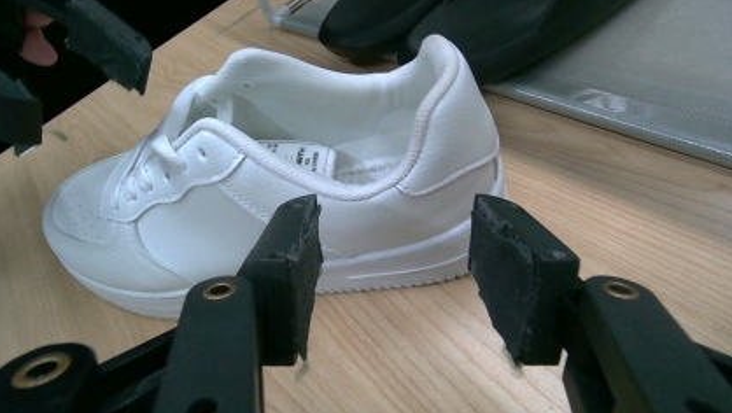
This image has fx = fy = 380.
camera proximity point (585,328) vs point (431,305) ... point (585,328)
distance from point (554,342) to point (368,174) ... 14.8 cm
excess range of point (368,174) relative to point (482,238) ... 11.7 cm
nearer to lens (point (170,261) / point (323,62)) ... point (170,261)
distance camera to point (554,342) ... 7.6 cm
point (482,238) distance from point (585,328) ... 3.3 cm
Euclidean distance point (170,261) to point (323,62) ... 23.4 cm
